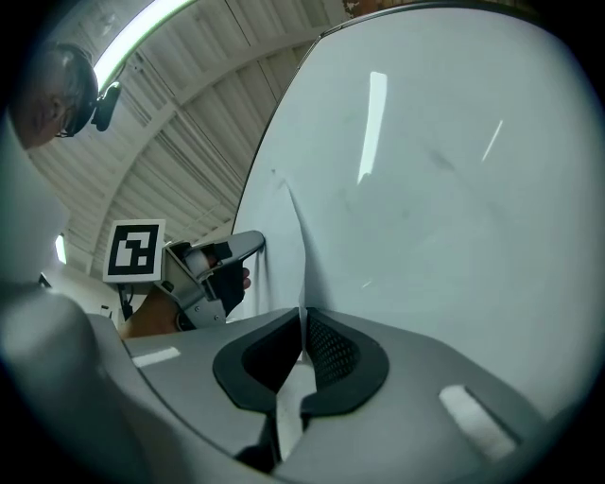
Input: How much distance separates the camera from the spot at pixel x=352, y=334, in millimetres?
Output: 64 mm
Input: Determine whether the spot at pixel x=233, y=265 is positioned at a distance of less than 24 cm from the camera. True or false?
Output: true
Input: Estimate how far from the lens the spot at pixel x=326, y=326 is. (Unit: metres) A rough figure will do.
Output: 0.08 m
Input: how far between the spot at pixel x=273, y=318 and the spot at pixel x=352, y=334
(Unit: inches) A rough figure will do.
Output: 2 in
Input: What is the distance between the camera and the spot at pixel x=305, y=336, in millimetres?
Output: 97 mm
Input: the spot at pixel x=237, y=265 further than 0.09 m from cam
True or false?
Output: true
